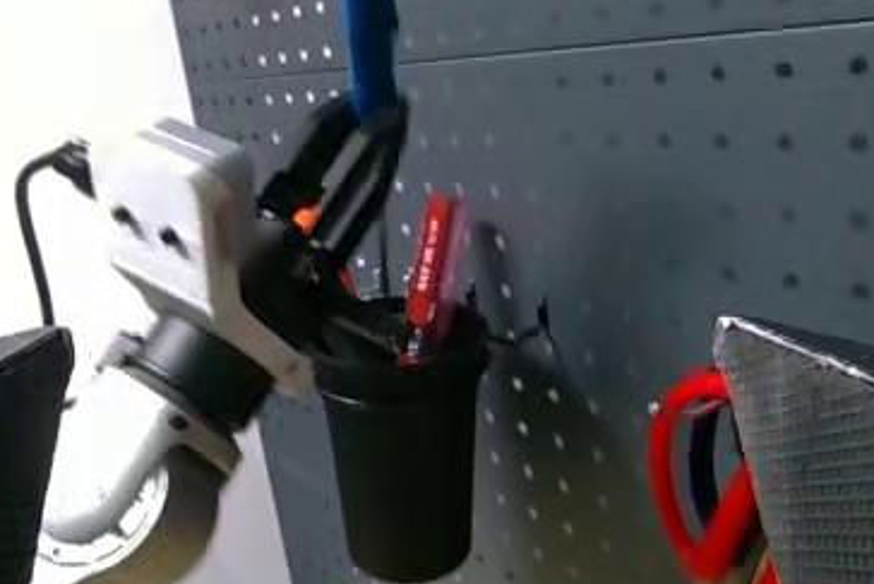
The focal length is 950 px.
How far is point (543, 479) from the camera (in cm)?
48.1
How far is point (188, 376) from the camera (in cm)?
31.7
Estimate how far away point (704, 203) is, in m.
0.345
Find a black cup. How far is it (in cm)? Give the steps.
Location: (414, 527)
Opposite edges: (335, 466), (474, 439)
Size in the image = sqrt((474 - 335)^2 + (466 - 439)^2) = 142 px
Real size: about 6.3 cm
Depth = focal length * real size / size in the image = 950 * 6.3 / 142 = 42.1 cm
